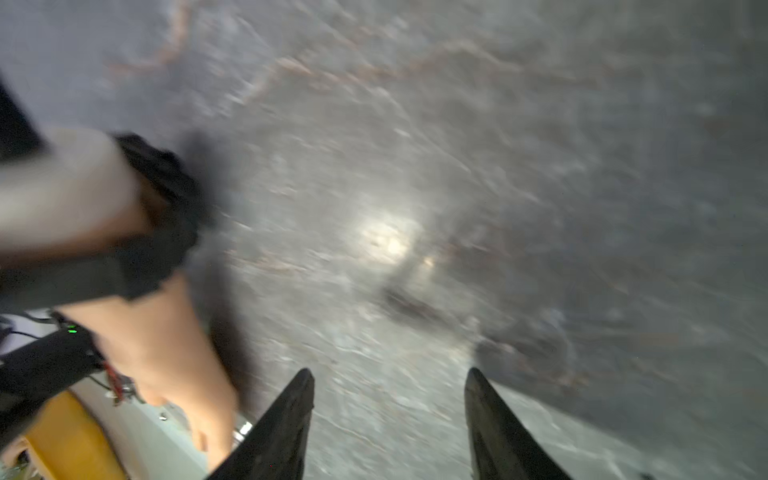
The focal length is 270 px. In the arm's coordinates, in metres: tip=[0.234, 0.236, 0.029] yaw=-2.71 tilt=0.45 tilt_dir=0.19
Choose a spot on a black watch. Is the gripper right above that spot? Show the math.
Black watch: pixel (126, 272)
Spot straight below the gripper: (408, 347)
Error right in the picture ≈ -0.099 m
Error up in the picture ≈ 0.030 m
Picture right, in the arm's axes = (cos(yaw), sin(yaw)) = (cos(-2.71), sin(-2.71)) = (-0.908, -0.418)
Picture up, in the arm's axes = (-sin(yaw), cos(yaw)) = (0.418, -0.908)
Move = error right * picture right + error up * picture up = -0.099 * (-0.908, -0.418) + 0.030 * (0.418, -0.908) = (0.102, 0.014) m
Target = tip + move = (0.234, 0.236) + (0.102, 0.014) = (0.336, 0.250) m
Distance to move = sqrt(0.102^2 + 0.014^2) = 0.103 m
Lined up (within 0.02 m)? 0.103 >= 0.02, so no
